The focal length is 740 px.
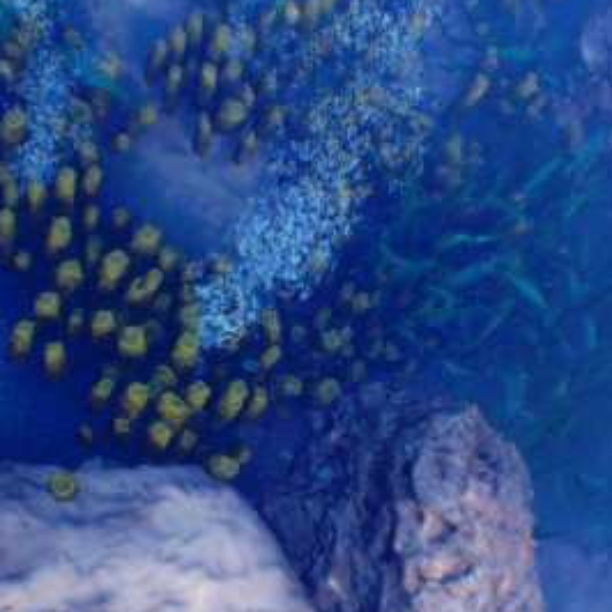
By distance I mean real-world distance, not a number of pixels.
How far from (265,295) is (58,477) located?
2185mm

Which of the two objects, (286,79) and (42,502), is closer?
(42,502)

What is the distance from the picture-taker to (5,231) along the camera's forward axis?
4464mm

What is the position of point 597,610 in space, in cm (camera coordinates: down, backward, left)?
(237, -541, -226)

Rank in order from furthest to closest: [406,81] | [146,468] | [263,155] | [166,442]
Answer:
[406,81]
[263,155]
[166,442]
[146,468]

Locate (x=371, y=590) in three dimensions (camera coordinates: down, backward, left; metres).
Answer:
(1.61, -3.97, -0.37)

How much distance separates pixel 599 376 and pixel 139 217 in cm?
369

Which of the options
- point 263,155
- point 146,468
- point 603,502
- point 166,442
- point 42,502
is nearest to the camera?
point 42,502

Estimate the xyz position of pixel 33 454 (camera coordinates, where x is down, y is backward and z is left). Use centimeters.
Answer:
(93, -452, 167)

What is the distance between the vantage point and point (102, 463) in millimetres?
4281

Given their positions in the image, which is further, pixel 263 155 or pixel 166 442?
pixel 263 155

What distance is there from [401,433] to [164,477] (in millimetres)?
1398

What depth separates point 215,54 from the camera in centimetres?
586

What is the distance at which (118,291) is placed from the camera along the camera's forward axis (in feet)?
15.7

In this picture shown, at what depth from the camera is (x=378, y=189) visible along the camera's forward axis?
245 inches

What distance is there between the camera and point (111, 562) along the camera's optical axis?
12.3ft

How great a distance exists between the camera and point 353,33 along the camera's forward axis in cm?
685

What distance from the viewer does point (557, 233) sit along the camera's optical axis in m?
6.37

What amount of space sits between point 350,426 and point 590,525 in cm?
230

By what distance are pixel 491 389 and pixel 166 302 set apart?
285cm

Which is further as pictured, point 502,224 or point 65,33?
point 502,224

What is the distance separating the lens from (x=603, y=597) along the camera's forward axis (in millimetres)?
5501

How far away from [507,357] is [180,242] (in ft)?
9.47
